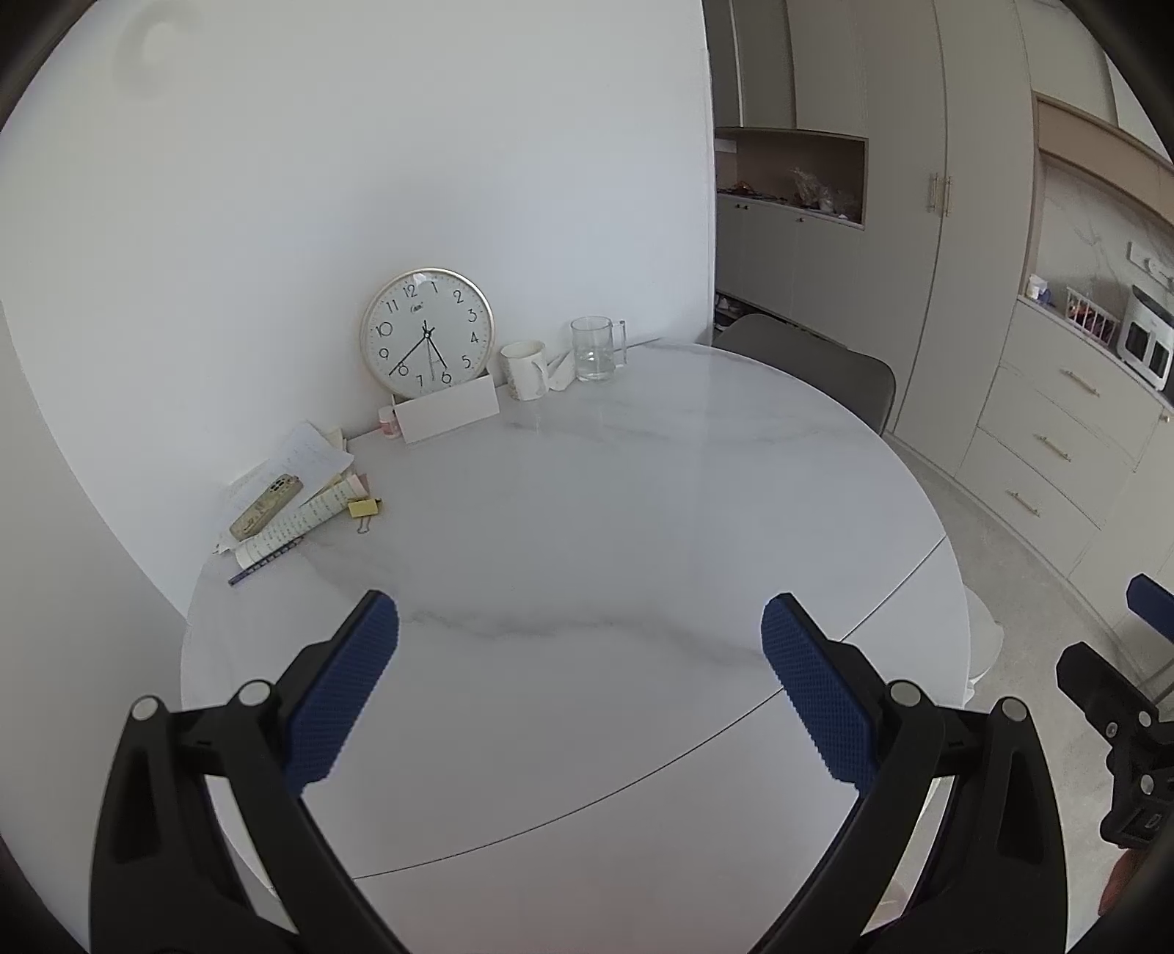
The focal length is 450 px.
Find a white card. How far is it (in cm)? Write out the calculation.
Pixel: (447, 412)
Edge pixels: (398, 426), (496, 393)
Apparent size = sqrt((496 - 398)**2 + (426 - 393)**2) = 103 px
Real size ~ 19.3 cm
Distance = focal length * real size / apparent size = 450 * 19.3 / 103 = 84.3 cm
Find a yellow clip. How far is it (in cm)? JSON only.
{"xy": [364, 507], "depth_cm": 66.2}
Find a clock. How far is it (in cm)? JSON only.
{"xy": [428, 329], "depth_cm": 78.5}
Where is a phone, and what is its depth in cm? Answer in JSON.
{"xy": [265, 507], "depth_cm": 66.9}
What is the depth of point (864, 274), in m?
1.645
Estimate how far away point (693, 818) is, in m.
0.319
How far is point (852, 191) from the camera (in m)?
1.594
